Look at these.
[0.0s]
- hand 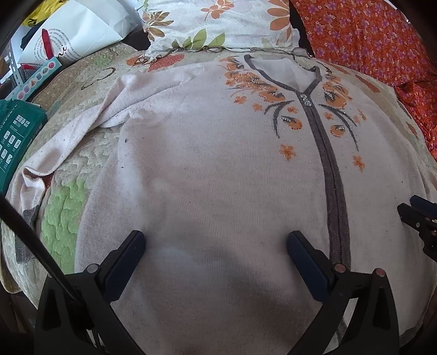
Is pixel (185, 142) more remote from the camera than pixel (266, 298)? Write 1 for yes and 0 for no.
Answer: 1
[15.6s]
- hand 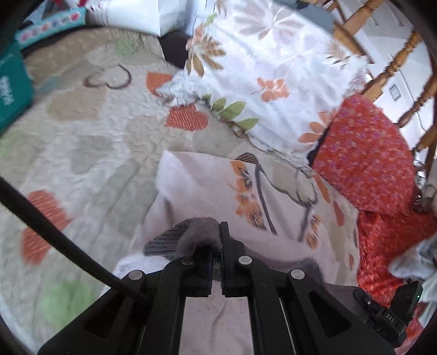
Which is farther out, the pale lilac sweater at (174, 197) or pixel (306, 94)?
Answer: Pixel (306, 94)
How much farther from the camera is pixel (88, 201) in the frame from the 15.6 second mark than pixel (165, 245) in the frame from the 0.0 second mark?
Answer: 0.052 meters
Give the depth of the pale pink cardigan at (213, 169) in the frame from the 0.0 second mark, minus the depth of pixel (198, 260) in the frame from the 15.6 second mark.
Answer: 0.055 meters
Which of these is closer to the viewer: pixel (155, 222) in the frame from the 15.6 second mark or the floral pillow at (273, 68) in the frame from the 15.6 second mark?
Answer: Pixel (155, 222) in the frame from the 15.6 second mark
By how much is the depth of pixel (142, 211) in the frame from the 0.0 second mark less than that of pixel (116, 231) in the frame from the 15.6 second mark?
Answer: 0.045 meters
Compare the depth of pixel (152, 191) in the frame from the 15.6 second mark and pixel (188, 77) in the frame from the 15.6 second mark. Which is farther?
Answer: Pixel (188, 77) in the frame from the 15.6 second mark
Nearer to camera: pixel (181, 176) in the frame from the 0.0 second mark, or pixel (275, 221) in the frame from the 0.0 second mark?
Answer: Pixel (275, 221) in the frame from the 0.0 second mark
